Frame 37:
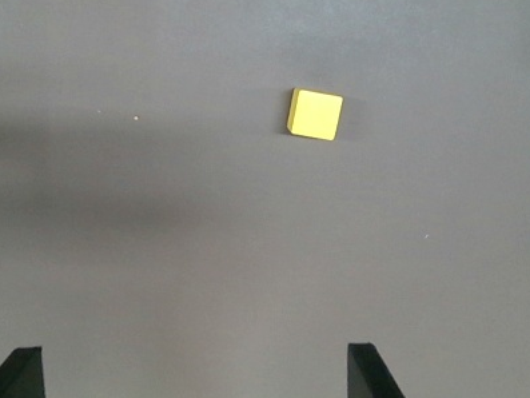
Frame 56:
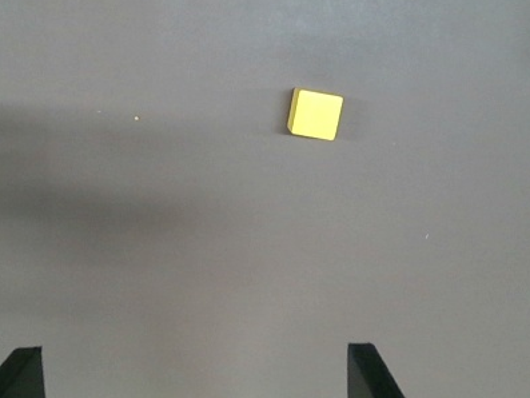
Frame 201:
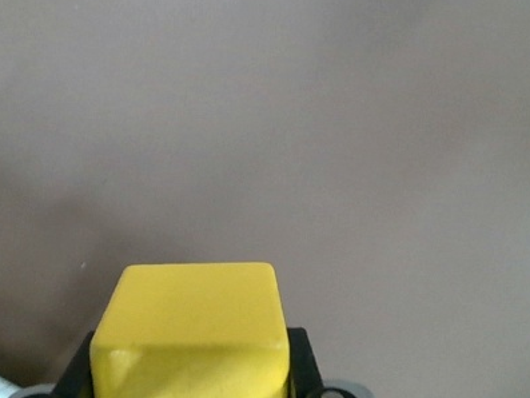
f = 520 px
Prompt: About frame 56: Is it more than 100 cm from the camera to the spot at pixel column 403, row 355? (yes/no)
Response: No

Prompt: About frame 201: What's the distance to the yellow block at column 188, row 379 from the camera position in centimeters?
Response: Around 13.3 cm

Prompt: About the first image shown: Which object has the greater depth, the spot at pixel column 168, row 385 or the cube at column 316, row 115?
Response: The spot at pixel column 168, row 385

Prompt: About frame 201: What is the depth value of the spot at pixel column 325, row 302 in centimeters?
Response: Around 48.4 cm

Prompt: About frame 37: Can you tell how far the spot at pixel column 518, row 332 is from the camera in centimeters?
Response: Around 71.8 cm

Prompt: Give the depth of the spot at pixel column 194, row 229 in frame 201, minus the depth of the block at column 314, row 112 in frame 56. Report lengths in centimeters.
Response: -13.9 cm

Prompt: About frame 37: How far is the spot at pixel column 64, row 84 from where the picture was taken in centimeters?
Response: Around 59.5 cm

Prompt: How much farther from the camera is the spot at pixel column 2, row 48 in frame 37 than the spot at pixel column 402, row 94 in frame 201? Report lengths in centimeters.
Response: 14.2 cm

